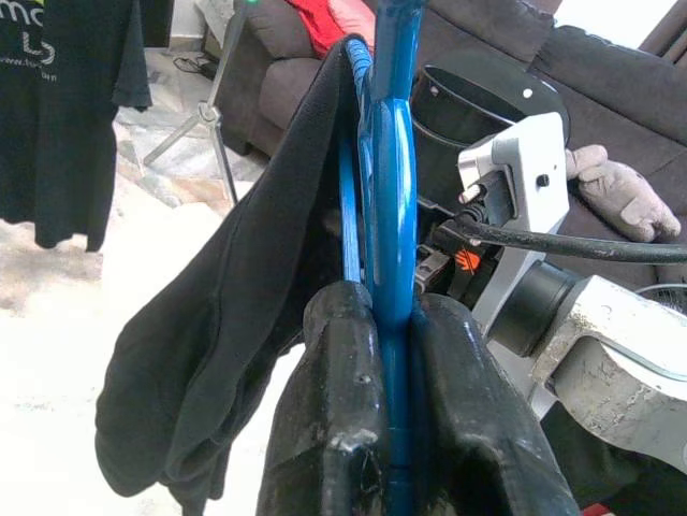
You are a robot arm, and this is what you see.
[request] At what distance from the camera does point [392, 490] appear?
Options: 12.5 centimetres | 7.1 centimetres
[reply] 7.1 centimetres
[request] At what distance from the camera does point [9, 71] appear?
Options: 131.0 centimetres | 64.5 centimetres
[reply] 64.5 centimetres
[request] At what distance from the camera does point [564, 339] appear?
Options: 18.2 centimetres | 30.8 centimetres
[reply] 18.2 centimetres
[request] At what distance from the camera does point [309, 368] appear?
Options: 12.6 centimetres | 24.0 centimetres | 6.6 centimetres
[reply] 6.6 centimetres
